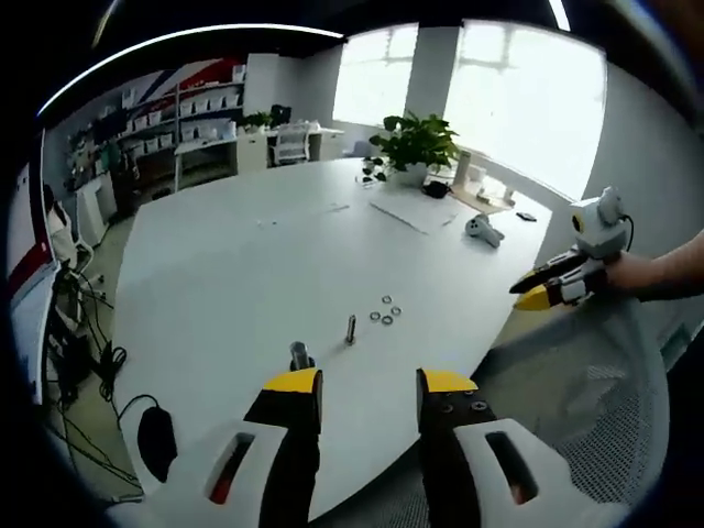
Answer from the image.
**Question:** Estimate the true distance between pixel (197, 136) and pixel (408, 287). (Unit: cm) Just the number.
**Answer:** 630.1

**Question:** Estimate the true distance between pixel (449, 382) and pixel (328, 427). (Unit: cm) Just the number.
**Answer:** 23.1

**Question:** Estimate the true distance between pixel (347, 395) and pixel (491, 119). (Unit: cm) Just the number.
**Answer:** 274.2

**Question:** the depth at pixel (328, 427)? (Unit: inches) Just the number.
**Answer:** 9.5

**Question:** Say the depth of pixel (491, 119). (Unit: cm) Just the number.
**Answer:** 185.7

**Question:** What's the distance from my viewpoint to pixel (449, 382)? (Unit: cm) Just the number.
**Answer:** 9.1

